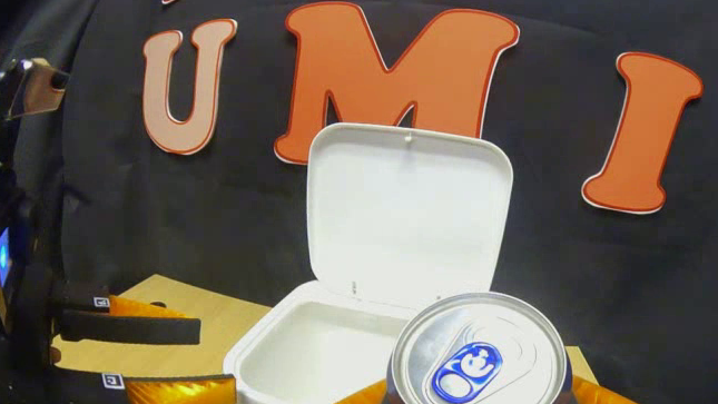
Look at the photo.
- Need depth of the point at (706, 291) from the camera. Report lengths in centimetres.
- around 37.5 cm
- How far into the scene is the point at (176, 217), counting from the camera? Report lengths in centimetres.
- around 71.0 cm
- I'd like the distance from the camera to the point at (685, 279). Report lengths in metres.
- around 0.404 m
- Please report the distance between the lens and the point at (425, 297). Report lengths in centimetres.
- around 32.4 cm
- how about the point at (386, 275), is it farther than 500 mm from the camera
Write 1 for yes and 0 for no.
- 0
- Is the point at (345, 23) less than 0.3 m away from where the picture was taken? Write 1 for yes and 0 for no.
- 0
